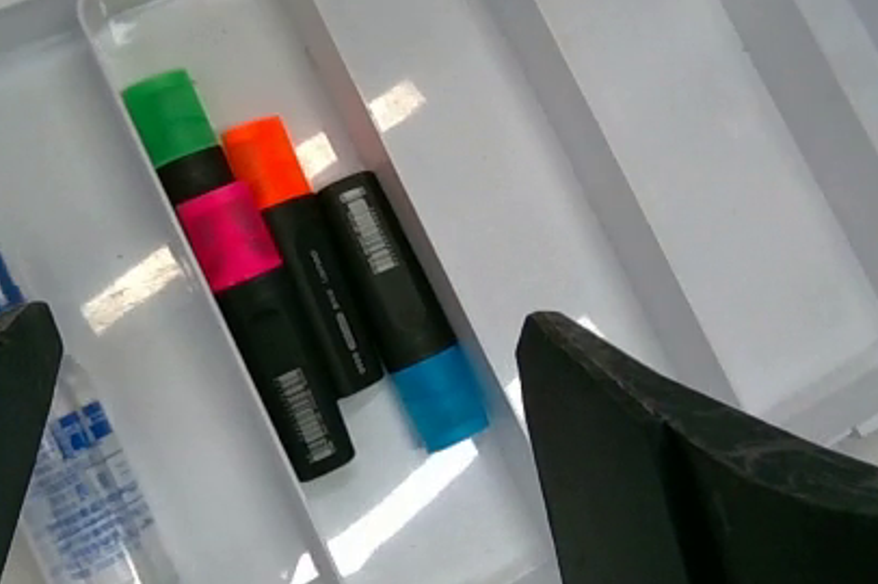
the tray located at (641, 50) observed depth:
14.3 in.
gripper opening for the blue cap located at (440, 388):
1.1 in.
the blue cap located at (440, 388) camera depth:
12.1 in.
